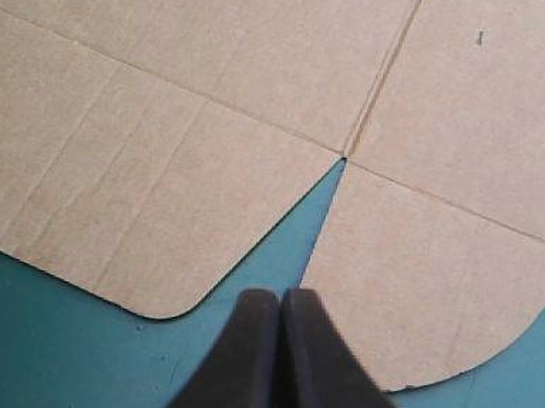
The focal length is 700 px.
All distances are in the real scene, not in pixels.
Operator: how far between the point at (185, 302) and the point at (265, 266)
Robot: 0.031 meters
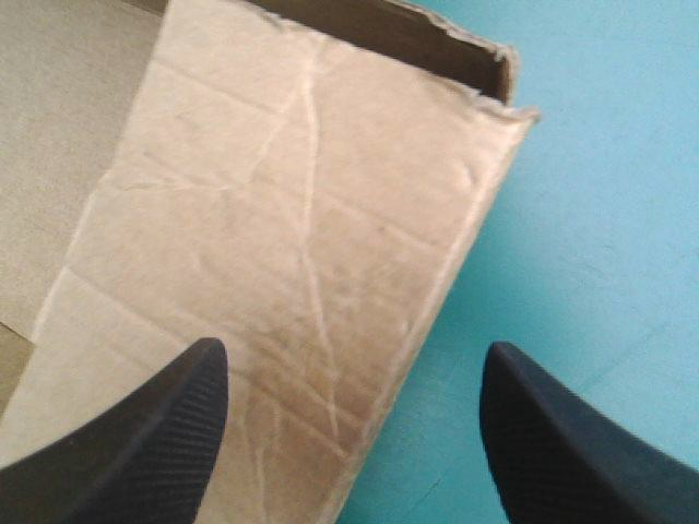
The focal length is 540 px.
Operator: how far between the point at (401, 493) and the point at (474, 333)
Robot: 0.077 meters
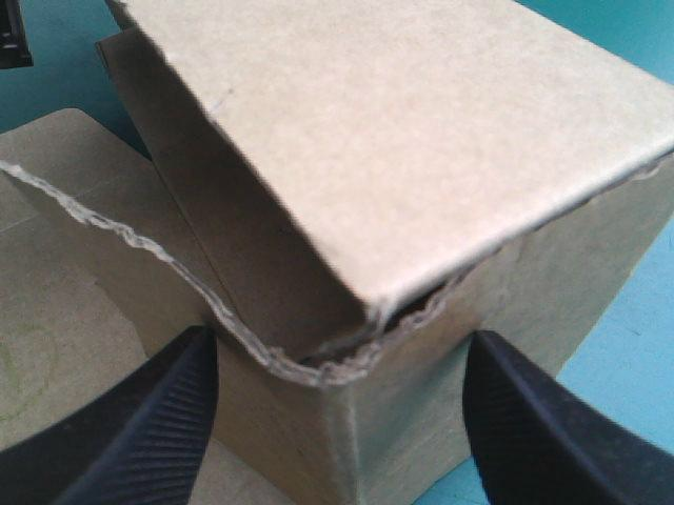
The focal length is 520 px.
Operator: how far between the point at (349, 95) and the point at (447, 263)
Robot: 0.051 meters
